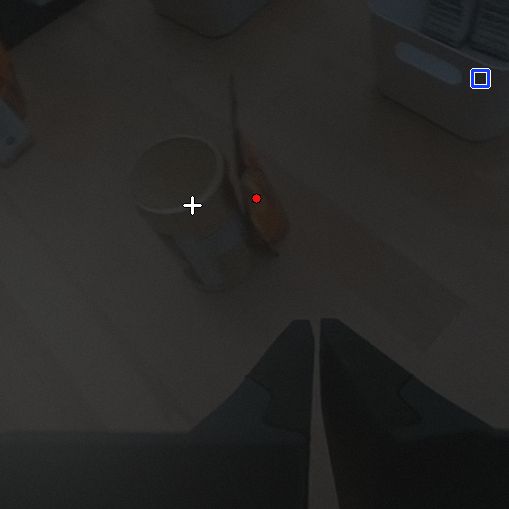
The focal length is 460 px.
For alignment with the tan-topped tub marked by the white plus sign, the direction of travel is left.
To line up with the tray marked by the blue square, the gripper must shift right.
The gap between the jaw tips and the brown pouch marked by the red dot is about 7.8 in.
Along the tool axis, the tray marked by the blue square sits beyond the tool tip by 9.7 in.
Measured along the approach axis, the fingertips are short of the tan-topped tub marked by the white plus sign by 5.9 in.
